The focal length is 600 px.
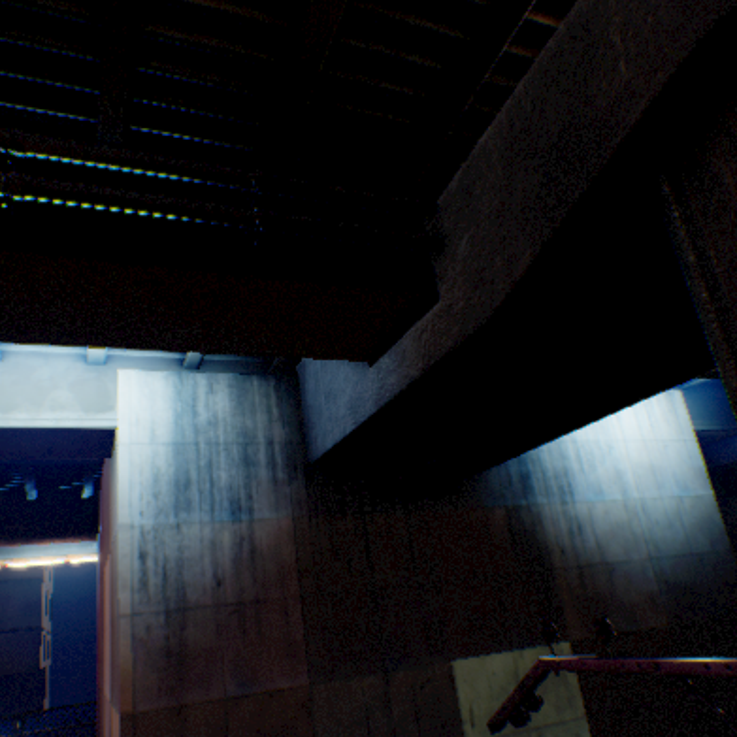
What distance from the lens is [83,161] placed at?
6.33 meters

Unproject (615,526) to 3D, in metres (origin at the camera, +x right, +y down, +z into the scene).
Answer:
(5.98, 3.90, 14.87)

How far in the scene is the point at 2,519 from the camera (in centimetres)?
1884

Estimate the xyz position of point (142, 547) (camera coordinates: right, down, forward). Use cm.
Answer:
(-398, 315, 1013)

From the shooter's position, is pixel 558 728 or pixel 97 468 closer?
pixel 558 728

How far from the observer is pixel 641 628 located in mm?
13964

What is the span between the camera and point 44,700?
130 ft

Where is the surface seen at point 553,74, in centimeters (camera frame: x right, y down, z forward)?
(181, -289, 637)

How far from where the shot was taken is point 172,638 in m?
9.74

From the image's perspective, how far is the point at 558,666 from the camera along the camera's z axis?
433cm

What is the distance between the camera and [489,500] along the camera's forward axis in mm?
13633

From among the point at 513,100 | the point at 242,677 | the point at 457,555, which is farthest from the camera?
the point at 457,555

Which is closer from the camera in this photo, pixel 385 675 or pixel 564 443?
pixel 385 675

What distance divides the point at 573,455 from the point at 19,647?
118 ft

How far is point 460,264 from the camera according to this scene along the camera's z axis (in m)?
7.62

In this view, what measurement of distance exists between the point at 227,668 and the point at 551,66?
9.84 metres

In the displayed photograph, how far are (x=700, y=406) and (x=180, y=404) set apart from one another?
14798 mm

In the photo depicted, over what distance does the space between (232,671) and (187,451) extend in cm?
403

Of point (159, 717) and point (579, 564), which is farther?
point (579, 564)

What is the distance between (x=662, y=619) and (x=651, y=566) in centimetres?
122

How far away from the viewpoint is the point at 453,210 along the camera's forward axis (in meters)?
7.84

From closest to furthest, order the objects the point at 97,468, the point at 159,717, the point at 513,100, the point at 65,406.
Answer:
1. the point at 513,100
2. the point at 159,717
3. the point at 65,406
4. the point at 97,468

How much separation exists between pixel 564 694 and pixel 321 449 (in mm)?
7323
